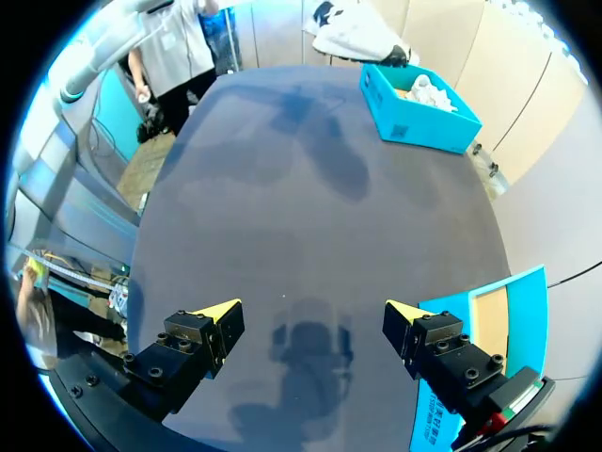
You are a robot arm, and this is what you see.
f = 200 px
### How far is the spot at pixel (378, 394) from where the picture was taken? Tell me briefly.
Looks like 9.9 inches.

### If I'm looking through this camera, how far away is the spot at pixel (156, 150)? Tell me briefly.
The camera is 60.9 inches from the spot at pixel (156, 150).

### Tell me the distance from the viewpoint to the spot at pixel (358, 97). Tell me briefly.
I'd say 22.1 inches.

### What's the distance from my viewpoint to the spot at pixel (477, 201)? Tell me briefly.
It's 16.1 inches away.

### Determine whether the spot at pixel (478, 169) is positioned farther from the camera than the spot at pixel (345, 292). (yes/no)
yes

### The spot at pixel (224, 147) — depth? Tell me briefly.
Maybe 18.0 inches.

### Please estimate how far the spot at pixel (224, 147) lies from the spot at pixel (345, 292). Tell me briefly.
They're about 18.1 inches apart.

